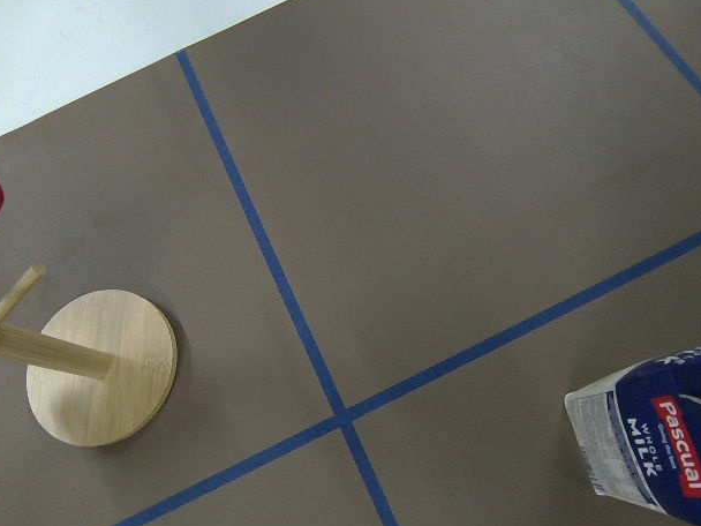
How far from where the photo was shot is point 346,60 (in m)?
0.512

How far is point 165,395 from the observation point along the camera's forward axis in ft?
1.385

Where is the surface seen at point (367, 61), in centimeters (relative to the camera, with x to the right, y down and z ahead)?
(1.6, -19.0, 50.9)

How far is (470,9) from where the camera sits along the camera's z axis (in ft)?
1.683

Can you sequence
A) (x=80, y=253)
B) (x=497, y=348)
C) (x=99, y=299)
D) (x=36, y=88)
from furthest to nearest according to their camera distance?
(x=36, y=88) → (x=80, y=253) → (x=99, y=299) → (x=497, y=348)

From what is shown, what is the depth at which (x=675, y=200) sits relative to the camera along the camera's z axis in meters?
0.430

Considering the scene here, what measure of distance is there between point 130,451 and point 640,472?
1.166 feet

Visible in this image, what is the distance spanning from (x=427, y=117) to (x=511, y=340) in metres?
0.211

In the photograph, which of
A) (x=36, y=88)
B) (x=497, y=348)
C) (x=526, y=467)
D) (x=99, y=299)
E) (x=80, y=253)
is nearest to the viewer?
(x=526, y=467)

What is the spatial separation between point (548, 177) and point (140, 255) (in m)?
0.358

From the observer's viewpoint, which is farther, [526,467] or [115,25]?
[115,25]

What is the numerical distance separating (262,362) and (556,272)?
244mm

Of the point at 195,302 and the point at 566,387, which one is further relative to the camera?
the point at 195,302

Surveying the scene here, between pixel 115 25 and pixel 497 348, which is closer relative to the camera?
pixel 497 348

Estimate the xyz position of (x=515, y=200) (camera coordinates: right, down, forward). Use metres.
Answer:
(0.138, -0.052, 0.446)

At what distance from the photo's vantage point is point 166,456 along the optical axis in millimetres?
415

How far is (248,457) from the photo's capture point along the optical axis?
1.337 ft

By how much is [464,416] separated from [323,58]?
0.350m

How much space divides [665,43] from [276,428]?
47.3cm

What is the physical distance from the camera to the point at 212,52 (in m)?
0.535

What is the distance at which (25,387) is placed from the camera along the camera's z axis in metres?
0.448

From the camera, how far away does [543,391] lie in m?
0.396

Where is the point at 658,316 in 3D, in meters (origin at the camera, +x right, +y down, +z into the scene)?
(0.233, 0.041, 0.403)
